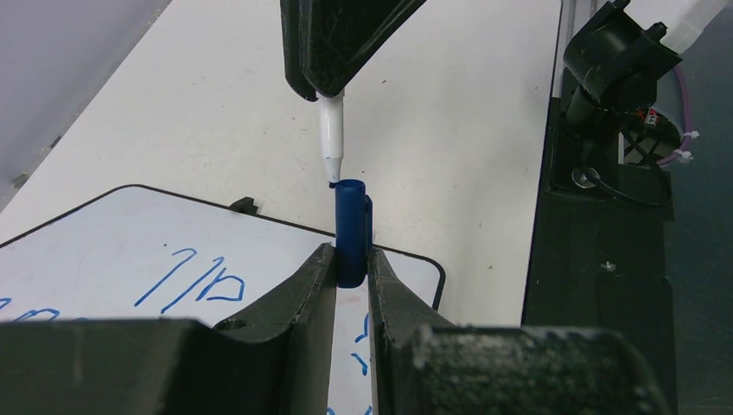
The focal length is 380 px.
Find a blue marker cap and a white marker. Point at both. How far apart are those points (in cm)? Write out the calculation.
Blue marker cap: at (352, 199), depth ~ 13.5 cm
White marker: at (332, 104), depth ~ 12.4 cm
Difference across the image ~ 3.2 cm
Depth difference = 13.5 - 12.4 = 1.1 cm
Total distance = sqrt(difference across the image**2 + depth difference**2) = sqrt(3.2**2 + 1.1**2) = 3.4 cm
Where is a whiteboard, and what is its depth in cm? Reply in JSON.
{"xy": [149, 254], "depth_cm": 36.5}
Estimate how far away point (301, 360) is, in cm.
7.0
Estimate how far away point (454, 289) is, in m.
0.40
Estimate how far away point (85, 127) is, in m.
0.59
